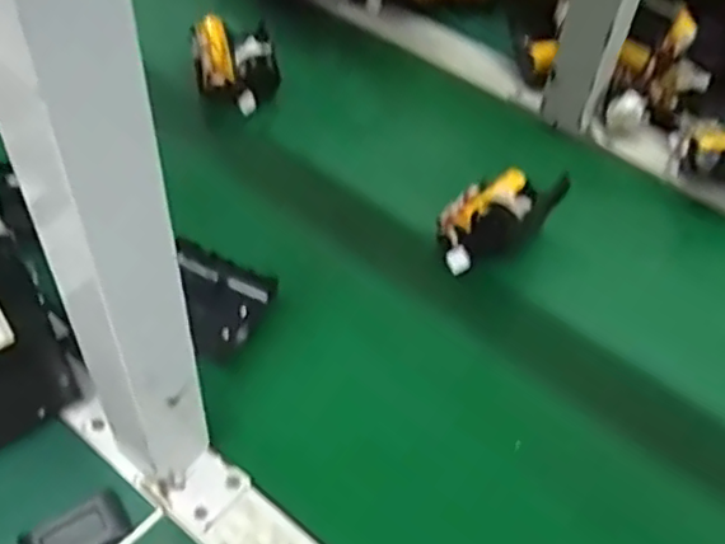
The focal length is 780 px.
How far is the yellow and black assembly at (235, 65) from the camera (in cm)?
64.7
